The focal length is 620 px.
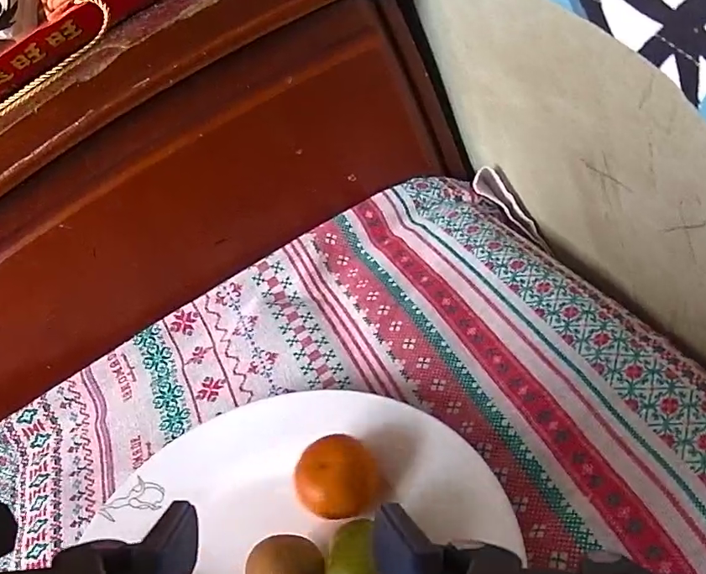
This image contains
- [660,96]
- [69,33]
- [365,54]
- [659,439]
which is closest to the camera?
[660,96]

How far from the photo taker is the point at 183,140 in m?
0.33

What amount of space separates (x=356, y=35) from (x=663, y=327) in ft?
0.71

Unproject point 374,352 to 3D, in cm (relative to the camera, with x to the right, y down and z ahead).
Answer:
(1.0, 3.1, 29.8)

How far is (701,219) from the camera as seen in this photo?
0.19 meters

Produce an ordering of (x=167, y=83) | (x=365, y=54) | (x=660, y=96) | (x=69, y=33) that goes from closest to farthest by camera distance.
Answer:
(x=660, y=96) → (x=167, y=83) → (x=365, y=54) → (x=69, y=33)

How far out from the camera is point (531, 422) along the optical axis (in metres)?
0.23

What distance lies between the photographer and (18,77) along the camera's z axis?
46.2 centimetres

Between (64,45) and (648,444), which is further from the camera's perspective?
(64,45)

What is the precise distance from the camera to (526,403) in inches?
9.37

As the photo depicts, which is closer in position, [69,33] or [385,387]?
[385,387]

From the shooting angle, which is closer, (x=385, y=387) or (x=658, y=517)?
(x=658, y=517)

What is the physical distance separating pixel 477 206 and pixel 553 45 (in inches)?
5.60

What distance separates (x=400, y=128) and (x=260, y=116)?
8.4 cm

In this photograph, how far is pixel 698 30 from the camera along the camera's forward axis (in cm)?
13.9

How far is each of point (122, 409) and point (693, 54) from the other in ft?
1.06

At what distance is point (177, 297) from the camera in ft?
1.22

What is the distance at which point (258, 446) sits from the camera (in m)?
0.27

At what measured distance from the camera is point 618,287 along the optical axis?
275 millimetres

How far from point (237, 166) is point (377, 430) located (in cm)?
17.5

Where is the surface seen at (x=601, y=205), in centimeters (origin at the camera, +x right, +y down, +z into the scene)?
(10.8, -3.8, 25.6)

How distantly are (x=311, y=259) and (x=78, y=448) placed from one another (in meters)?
0.17

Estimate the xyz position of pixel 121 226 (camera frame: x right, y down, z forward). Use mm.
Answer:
(-130, -36, 338)
